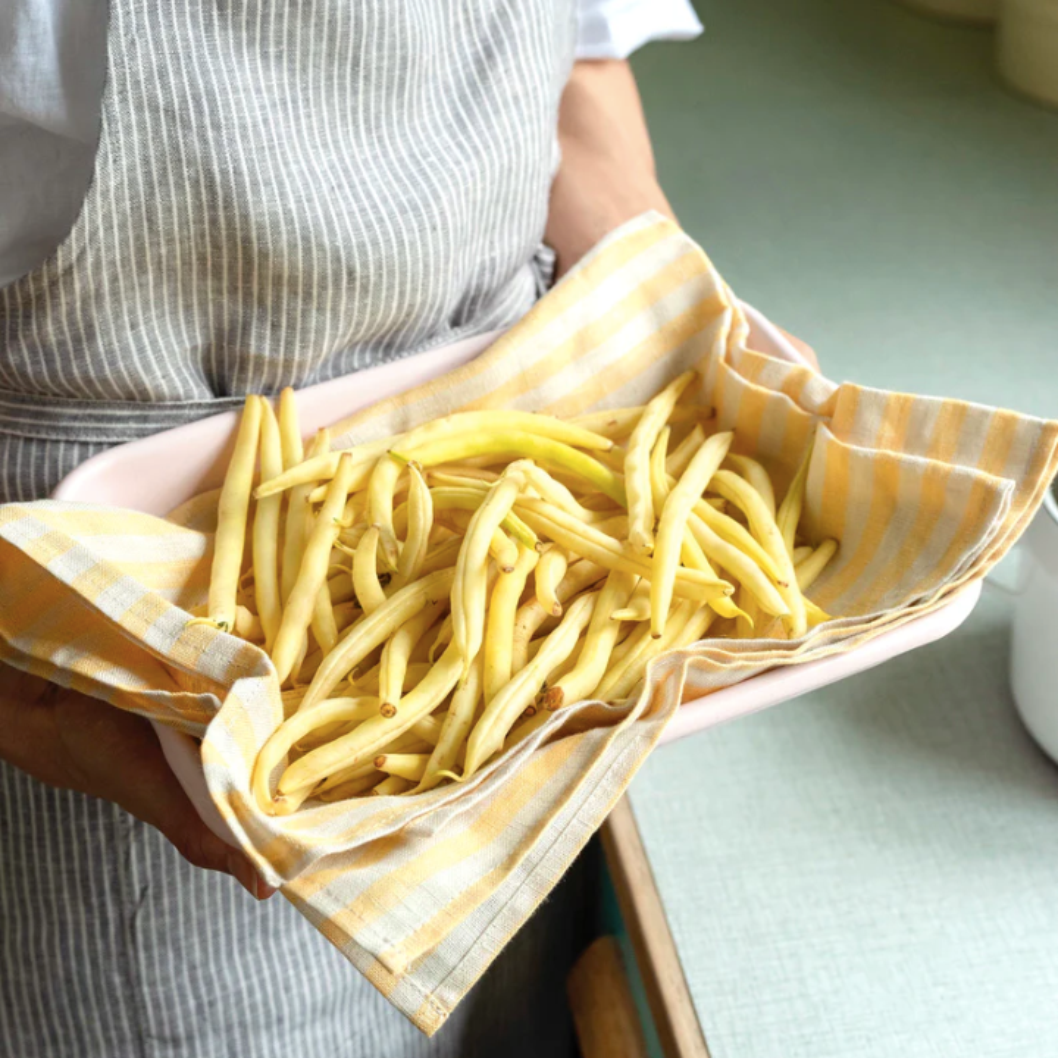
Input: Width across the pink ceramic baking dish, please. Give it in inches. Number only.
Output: 9.4
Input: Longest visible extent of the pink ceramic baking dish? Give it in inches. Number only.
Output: 14.7
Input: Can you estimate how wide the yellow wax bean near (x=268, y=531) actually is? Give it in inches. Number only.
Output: 0.4
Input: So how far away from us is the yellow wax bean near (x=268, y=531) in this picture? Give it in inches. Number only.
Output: 31.3
